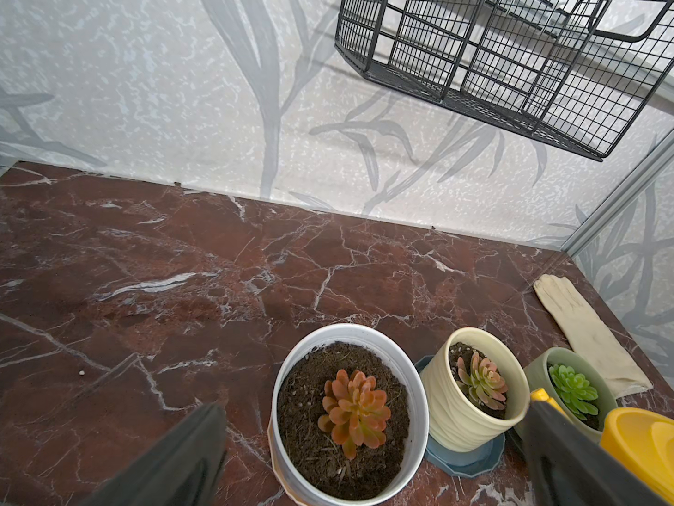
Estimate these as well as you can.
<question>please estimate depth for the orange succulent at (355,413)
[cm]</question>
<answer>25.8 cm</answer>
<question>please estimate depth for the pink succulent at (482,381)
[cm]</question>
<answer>33.4 cm</answer>
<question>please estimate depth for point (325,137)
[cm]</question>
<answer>53.9 cm</answer>
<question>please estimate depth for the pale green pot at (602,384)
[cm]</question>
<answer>37.2 cm</answer>
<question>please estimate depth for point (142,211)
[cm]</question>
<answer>48.5 cm</answer>
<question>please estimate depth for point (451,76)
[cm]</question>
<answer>26.4 cm</answer>
